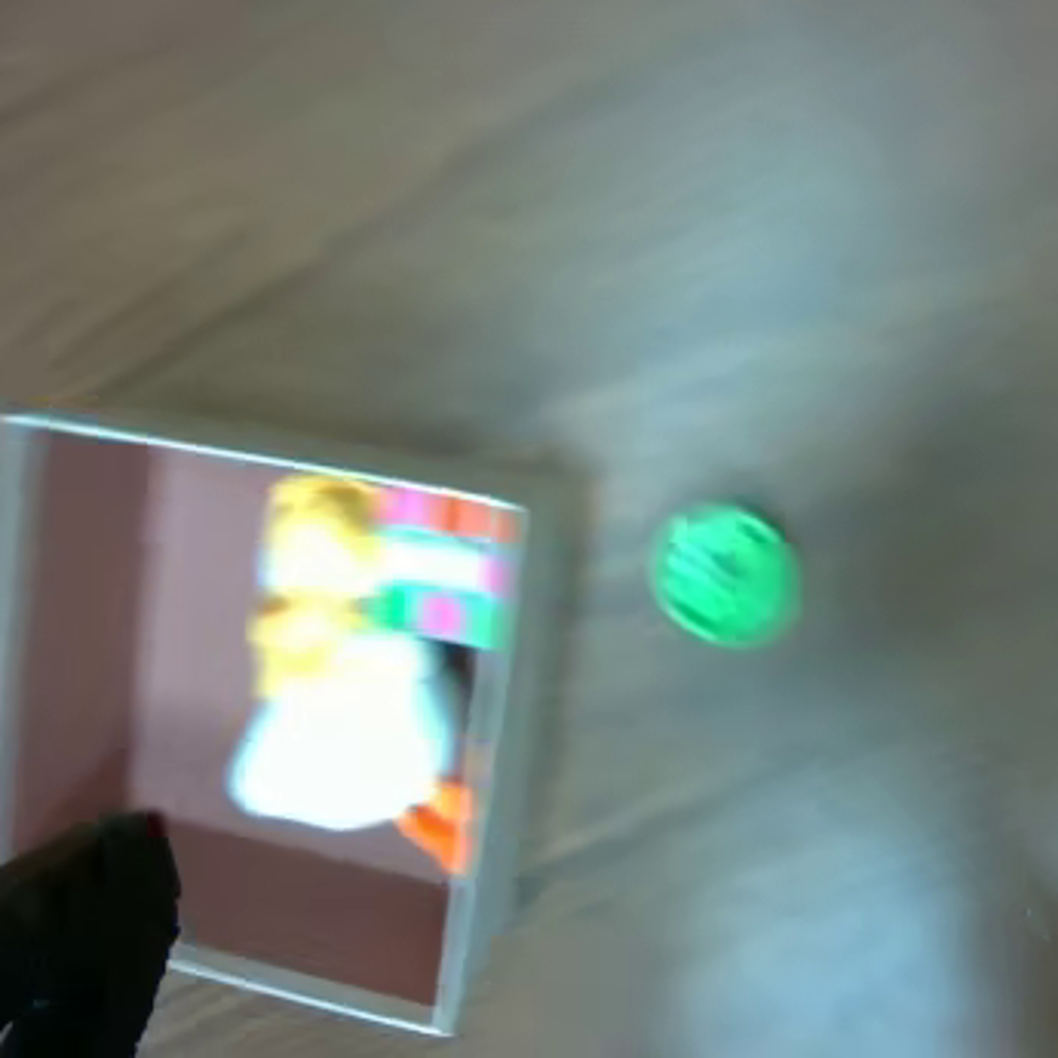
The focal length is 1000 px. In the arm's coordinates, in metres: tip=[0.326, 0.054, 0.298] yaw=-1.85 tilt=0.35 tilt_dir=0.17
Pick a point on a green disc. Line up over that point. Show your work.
Green disc: at (722, 565)
Going straight down, the gripper lands at: (753, 507)
Gap right in the image ≈ -0.010 m
Gap up in the image ≈ -0.020 m
Image right, in the arm's axes = (cos(yaw), sin(yaw)) = (cos(-1.85), sin(-1.85)) = (-0.276, -0.961)
Image up, in the arm's axes = (-sin(yaw), cos(yaw)) = (0.961, -0.276)
Move = gap right * image right + gap up * image up = -0.010 * (-0.276, -0.961) + (-0.020) * (0.961, -0.276) = (-0.016, 0.015) m
Goal = tip + move = (0.326, 0.054) + (-0.016, 0.015) = (0.310, 0.069) m
Length of the move = sqrt((-0.016)^2 + 0.015^2) = 0.022 m
Lined up to begin with (within 0.02 m)? 0.022 >= 0.02, so no
